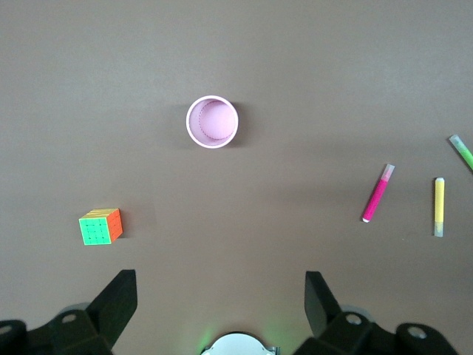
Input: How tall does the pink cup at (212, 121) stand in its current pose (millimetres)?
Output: Approximately 79 millimetres.
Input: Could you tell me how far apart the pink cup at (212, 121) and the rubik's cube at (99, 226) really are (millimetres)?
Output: Approximately 317 millimetres.
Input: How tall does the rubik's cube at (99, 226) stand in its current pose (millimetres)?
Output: Approximately 58 millimetres.
